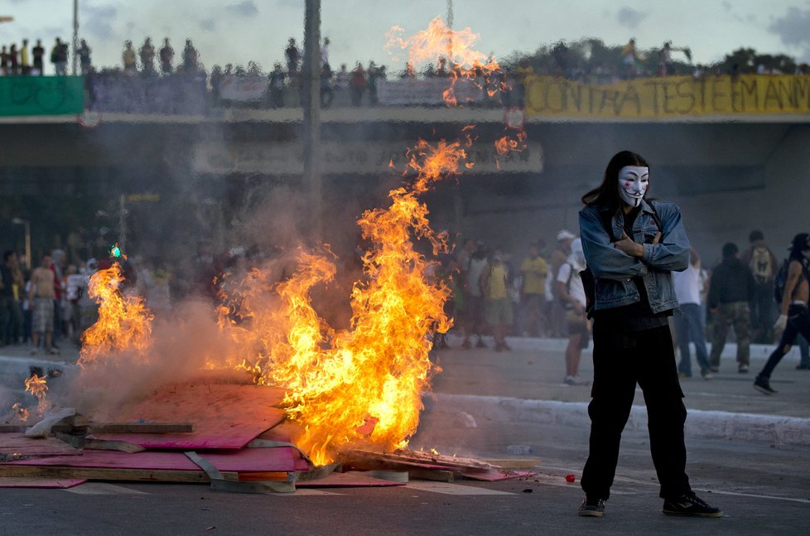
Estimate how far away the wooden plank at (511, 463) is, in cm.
1503.9
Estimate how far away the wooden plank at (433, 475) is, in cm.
1337.5
